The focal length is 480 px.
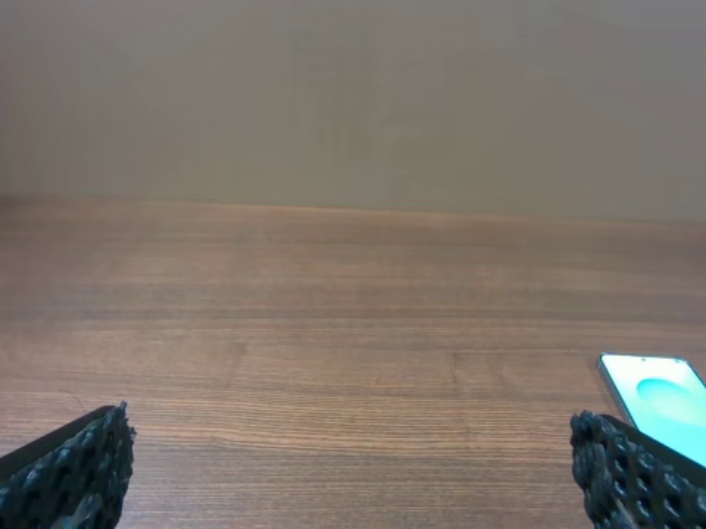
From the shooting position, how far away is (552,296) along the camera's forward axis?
46.5cm

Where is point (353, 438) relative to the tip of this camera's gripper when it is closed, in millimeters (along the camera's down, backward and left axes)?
(79, -214, 0)

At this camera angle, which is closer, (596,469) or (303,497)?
(596,469)

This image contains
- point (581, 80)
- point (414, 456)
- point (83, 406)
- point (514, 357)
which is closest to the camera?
point (414, 456)

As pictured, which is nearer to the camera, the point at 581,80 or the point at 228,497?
the point at 228,497

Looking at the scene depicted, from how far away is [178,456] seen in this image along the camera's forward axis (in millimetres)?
294

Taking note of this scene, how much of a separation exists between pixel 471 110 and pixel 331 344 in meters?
0.35

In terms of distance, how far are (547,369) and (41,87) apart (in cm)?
63.5

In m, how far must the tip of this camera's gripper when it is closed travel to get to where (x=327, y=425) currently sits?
0.23

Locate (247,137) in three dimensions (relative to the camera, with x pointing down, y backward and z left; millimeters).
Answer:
(-158, -596, 130)

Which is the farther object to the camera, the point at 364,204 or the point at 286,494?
the point at 364,204

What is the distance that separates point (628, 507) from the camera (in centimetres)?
8.0

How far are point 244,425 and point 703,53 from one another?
624mm

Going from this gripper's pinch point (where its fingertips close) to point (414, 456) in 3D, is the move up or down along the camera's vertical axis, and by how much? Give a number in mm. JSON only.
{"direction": "down", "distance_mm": 86}

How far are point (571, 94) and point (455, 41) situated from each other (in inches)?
6.07

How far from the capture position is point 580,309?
44.6cm

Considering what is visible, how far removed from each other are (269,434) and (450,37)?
0.46 meters

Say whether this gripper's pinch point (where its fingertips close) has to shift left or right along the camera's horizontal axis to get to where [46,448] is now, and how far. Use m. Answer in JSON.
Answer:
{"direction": "left", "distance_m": 0.048}

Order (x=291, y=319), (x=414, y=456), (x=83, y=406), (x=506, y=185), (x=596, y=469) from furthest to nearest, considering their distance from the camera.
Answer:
(x=506, y=185)
(x=291, y=319)
(x=83, y=406)
(x=414, y=456)
(x=596, y=469)

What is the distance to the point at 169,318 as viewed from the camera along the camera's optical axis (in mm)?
417

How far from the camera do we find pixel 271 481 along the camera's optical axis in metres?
0.28

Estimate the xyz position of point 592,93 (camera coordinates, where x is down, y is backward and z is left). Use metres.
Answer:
(-0.203, -0.556, -0.284)

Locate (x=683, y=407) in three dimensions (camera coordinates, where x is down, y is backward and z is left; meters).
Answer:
(0.101, -0.328, -0.234)

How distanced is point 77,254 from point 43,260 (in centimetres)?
3.1

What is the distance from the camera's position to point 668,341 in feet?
1.33

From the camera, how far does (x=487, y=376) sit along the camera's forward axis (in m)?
0.36

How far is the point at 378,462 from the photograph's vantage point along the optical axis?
0.963 ft
